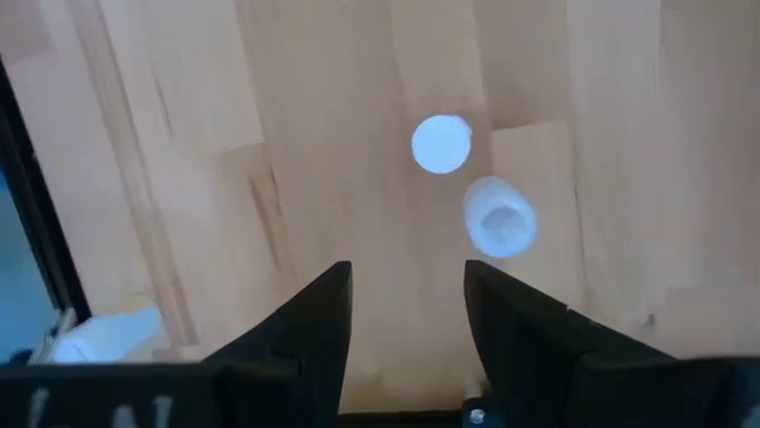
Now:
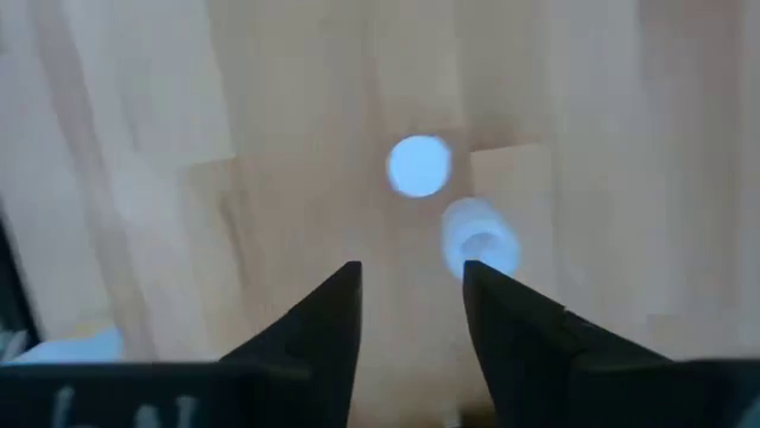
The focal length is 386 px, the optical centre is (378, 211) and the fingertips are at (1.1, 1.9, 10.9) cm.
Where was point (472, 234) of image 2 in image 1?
[493, 210]
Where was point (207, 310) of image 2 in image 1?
[241, 290]
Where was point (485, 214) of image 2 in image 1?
[505, 191]
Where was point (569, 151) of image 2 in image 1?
[589, 129]
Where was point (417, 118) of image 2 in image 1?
[438, 98]
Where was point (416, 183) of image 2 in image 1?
[438, 161]
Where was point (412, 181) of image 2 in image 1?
[435, 159]
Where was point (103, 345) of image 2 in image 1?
[144, 322]
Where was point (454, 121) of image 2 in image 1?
[474, 101]
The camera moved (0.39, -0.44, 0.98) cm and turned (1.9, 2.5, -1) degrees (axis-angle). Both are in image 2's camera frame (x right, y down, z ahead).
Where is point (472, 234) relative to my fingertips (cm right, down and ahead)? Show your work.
In image 1: (493, 210)
Lens distortion: small
Without the rotation = (493, 210) rotated by (-1.9, -2.5, 1) degrees = (475, 225)
Shift in y = 225 - 234 = -9 px, too small to triangulate
Depth: about 16.8 cm
Right of the camera = (x - centre x) * depth / focal length = (472 - 378) * 16.8 / 386 = 4.1 cm
Down from the camera = (y - centre y) * depth / focal length = (234 - 211) * 16.8 / 386 = 1.0 cm
Offset = (right, down, depth) - fingertips = (4.1, 1.0, 16.8) - (1.1, 1.9, 10.9) = (3.0, -0.9, 5.9) cm
Between the fingers? no
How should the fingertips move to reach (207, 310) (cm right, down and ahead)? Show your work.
In image 1: (241, 290)
Lens distortion: small
Without the rotation = (241, 290) rotated by (-1.9, -2.5, 1) degrees = (219, 302)
Shift in x = 219 - 207 = 12 px
Pixels from centre = 219 - 378 = -159 px
Depth = (focal length * move right - pixels from centre * move ahead) / shift = (386 * 0.39 - (-159) * 0.98) / 12 = (150.54 - (-155.82)) / 12 = 306.36 / 12 = 25.5 cm
Right of the camera: about -11.5 cm
Down from the camera: about 6.7 cm
Offset = (right, down, depth) - fingertips = (-11.5, 6.7, 25.5) - (1.1, 1.9, 10.9) = (-12.6, 4.8, 14.6) cm
Between the fingers? no
